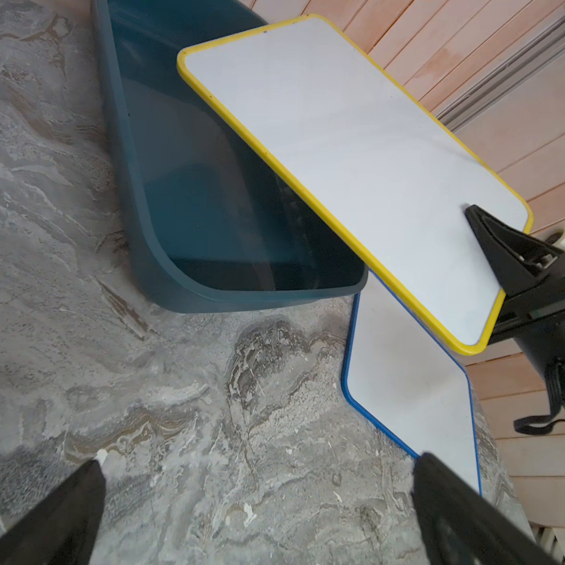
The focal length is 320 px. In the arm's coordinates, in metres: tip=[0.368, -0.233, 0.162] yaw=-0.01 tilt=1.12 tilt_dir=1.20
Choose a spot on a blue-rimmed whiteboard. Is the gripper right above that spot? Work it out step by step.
Blue-rimmed whiteboard: at (407, 385)
Spot straight below the gripper: (119, 479)
Error right in the image ≈ 0.351 m
Error up in the image ≈ 0.108 m
Image right, in the arm's axes = (cos(yaw), sin(yaw)) = (cos(-0.01), sin(-0.01)) = (1.000, -0.010)
Image up, in the arm's axes = (-sin(yaw), cos(yaw)) = (0.010, 1.000)
Move = error right × image right + error up × image up = 0.351 × (1.000, -0.010) + 0.108 × (0.010, 1.000) = (0.352, 0.104) m
Target = tip + move = (0.368, -0.233) + (0.352, 0.104) = (0.720, -0.129) m
Length of the move = √(0.352² + 0.104²) = 0.367 m
Lined up (within 0.02 m)? 0.367 ≥ 0.02, so no
